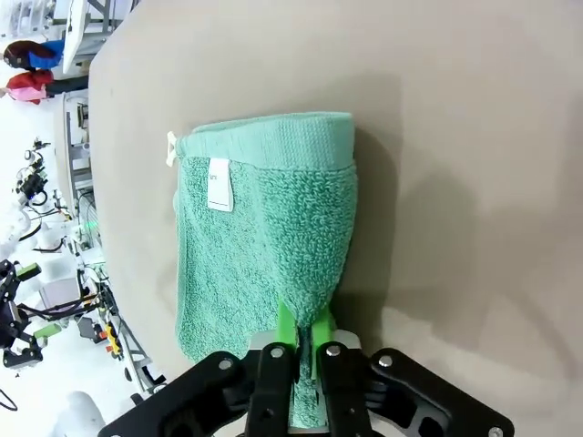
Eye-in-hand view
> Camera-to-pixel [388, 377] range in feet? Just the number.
0.3
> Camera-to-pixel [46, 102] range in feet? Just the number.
12.1
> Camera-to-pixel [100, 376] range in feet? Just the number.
10.2
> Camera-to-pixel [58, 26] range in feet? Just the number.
10.6
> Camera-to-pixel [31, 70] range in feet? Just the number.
10.0
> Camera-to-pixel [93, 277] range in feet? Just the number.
5.0
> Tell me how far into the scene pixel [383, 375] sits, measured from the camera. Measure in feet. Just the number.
0.3
